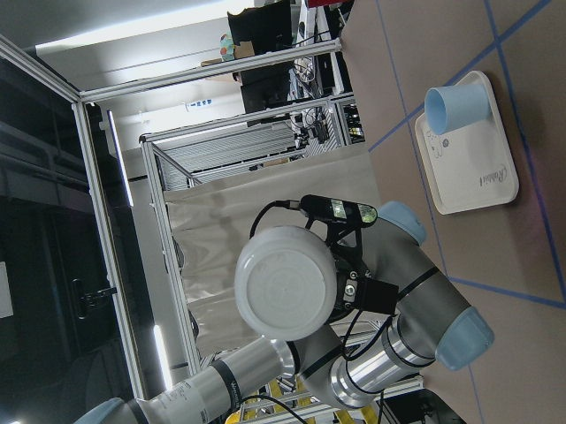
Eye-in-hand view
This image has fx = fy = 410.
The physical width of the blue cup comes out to 2.5 inches.
